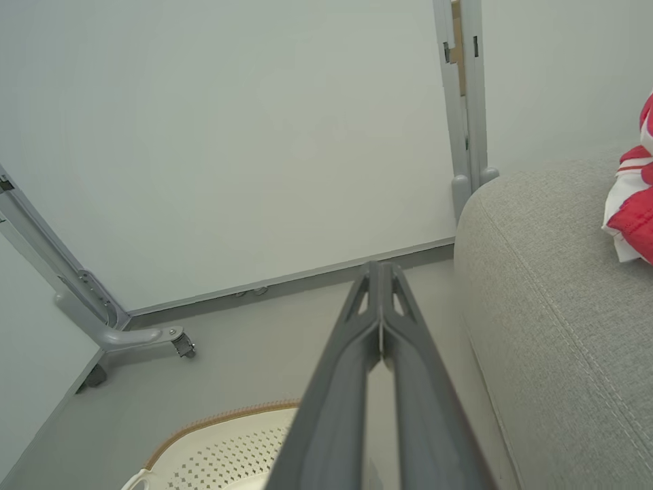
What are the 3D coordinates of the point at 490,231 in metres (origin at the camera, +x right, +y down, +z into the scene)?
(0.198, -0.016, 0.382)

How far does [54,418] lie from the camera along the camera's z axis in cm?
73.7

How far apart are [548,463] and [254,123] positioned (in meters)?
0.700

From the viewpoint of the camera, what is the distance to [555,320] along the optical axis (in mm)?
252

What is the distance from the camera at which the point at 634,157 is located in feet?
0.885

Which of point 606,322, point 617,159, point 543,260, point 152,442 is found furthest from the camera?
point 152,442

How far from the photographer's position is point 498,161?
0.694m

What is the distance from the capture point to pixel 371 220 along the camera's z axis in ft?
2.605

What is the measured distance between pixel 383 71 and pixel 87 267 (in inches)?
34.38

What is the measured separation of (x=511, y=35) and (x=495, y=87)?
0.091 metres

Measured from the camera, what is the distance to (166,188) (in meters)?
0.786

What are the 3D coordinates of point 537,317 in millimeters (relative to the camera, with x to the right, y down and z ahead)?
(184, 64, 269)

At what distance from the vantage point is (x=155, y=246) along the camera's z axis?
0.871 metres

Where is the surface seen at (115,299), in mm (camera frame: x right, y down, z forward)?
(-573, 148, 973)

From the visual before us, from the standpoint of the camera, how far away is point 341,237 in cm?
82.4

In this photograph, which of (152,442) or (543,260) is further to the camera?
(152,442)

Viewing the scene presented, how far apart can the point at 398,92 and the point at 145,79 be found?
1.598 ft

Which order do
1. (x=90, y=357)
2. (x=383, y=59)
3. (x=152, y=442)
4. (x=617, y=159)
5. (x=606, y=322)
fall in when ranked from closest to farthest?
(x=606, y=322) < (x=617, y=159) < (x=383, y=59) < (x=152, y=442) < (x=90, y=357)

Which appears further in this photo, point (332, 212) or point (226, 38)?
point (332, 212)

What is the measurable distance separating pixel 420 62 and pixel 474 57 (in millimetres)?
104

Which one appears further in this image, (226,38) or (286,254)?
(286,254)

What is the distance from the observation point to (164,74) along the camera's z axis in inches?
26.01

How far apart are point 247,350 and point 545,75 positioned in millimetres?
878
